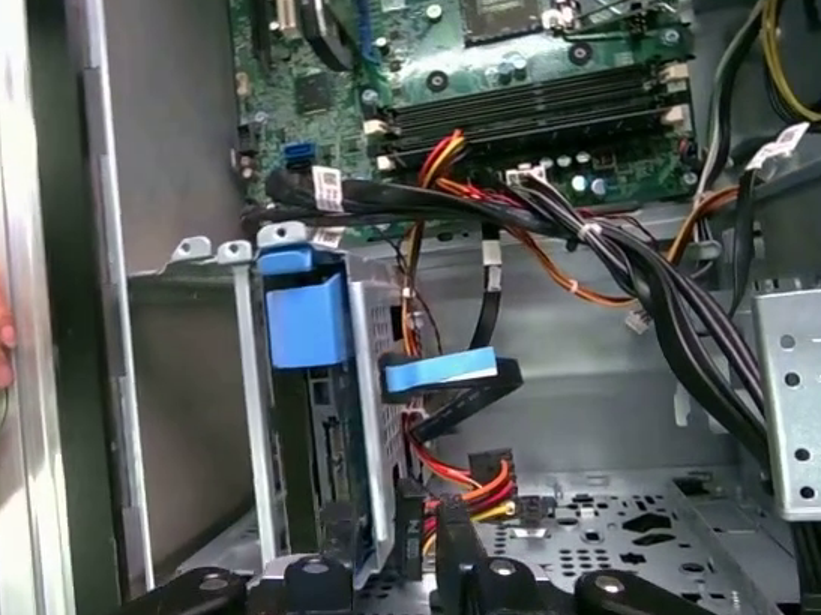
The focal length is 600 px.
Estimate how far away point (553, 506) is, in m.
0.291
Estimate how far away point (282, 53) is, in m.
0.346
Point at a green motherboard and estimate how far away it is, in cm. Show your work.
Pixel: (463, 32)
Endpoints: (236, 66), (683, 66)
Apparent size = 683 - 236 = 447 px
Physical size ≈ 24.1 cm
Distance = focal length · physical size / apparent size = 600 · 24.1 / 447 = 32.3 cm
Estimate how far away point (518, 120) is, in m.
0.313
